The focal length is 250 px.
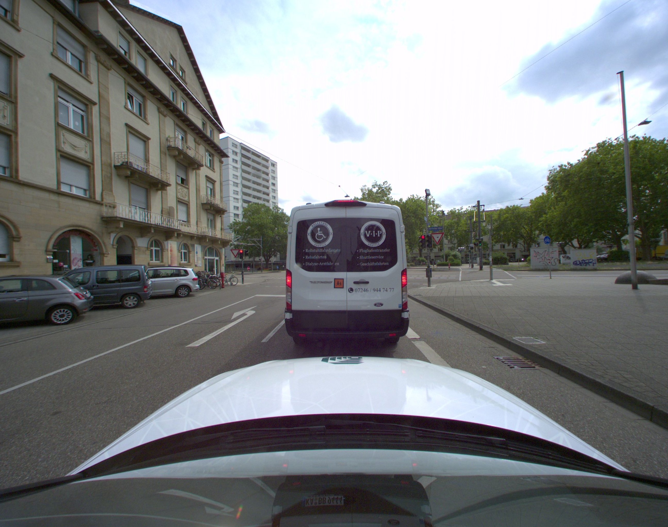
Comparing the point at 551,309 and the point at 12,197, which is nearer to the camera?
the point at 551,309

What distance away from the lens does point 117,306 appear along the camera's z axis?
10.7 meters

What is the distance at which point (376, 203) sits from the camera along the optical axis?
4.01 meters

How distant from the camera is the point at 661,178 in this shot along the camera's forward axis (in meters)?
41.3

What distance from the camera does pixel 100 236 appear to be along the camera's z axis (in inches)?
600

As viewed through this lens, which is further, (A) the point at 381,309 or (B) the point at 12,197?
(B) the point at 12,197

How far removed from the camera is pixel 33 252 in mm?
11866

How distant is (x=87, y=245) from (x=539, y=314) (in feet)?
76.5

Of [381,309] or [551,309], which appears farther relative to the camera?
[551,309]

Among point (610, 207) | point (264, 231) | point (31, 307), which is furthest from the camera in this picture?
point (264, 231)

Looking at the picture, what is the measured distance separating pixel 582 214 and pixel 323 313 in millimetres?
61395

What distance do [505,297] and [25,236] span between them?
20.7 m

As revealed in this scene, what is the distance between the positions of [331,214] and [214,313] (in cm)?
671

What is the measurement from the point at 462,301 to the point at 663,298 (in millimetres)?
5043

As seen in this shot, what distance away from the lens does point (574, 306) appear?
6.63 m

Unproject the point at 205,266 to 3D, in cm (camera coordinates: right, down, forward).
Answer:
(-1671, 52, 3145)

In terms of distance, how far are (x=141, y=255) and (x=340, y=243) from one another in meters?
20.4

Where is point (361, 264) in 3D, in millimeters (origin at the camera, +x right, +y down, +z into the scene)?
(361, 45, 3852)

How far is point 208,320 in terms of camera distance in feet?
24.5

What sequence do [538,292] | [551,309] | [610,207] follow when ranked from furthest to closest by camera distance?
[610,207]
[538,292]
[551,309]

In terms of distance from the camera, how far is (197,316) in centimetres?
833

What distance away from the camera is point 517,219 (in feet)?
226

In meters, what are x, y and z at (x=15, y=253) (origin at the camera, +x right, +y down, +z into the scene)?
(-14.50, -0.37, 11.23)
